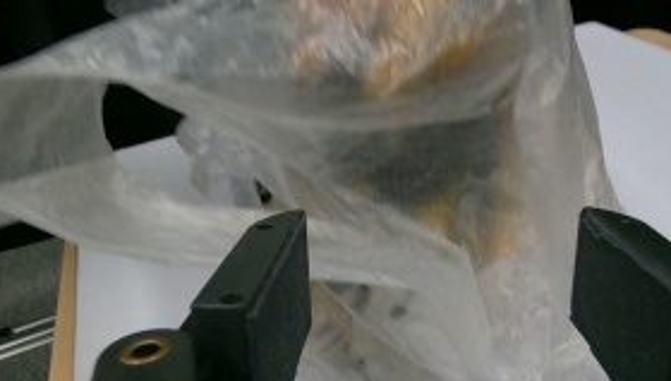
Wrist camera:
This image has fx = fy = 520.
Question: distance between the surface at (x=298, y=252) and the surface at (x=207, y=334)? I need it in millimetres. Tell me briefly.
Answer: Somewhere around 26 mm.

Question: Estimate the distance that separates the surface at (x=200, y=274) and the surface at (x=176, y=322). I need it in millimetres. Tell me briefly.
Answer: Roughly 34 mm in a straight line.

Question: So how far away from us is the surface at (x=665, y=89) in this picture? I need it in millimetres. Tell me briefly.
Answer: Estimated at 392 mm.

